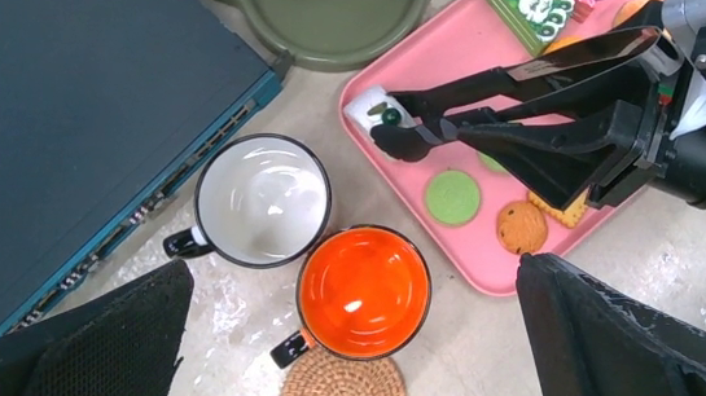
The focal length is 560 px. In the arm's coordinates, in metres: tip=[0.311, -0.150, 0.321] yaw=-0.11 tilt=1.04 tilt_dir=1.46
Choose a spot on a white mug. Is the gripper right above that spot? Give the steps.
White mug: at (264, 187)
Where the gripper would land: (377, 282)
Gap right in the picture ≈ -0.076 m
Gap up in the picture ≈ 0.062 m
Picture right, in the arm's axes = (cos(yaw), sin(yaw)) = (cos(-0.11), sin(-0.11)) = (0.994, -0.110)
Picture up, in the arm's axes = (-sin(yaw), cos(yaw)) = (0.110, 0.994)
Move = gap right * picture right + gap up * picture up = -0.076 * (0.994, -0.110) + 0.062 * (0.110, 0.994) = (-0.069, 0.070) m
New position = tip + move = (0.311, -0.150) + (-0.069, 0.070) = (0.242, -0.080) m
Distance to move = sqrt((-0.069)^2 + 0.070^2) = 0.098 m
Lined up (within 0.02 m)? 0.098 >= 0.02, so no
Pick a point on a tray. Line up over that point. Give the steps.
Tray: at (333, 4)
Where the gripper would land: (377, 282)
Gap right in the picture ≈ -0.041 m
Gap up in the picture ≈ 0.236 m
Picture right, in the arm's axes = (cos(yaw), sin(yaw)) = (cos(-0.11), sin(-0.11)) = (0.994, -0.110)
Picture up, in the arm's axes = (-sin(yaw), cos(yaw)) = (0.110, 0.994)
Move = gap right * picture right + gap up * picture up = -0.041 * (0.994, -0.110) + 0.236 * (0.110, 0.994) = (-0.015, 0.239) m
New position = tip + move = (0.311, -0.150) + (-0.015, 0.239) = (0.296, 0.089) m
Distance to move = sqrt((-0.015)^2 + 0.239^2) = 0.239 m
Already lined up (within 0.02 m)? 0.239 >= 0.02, so no
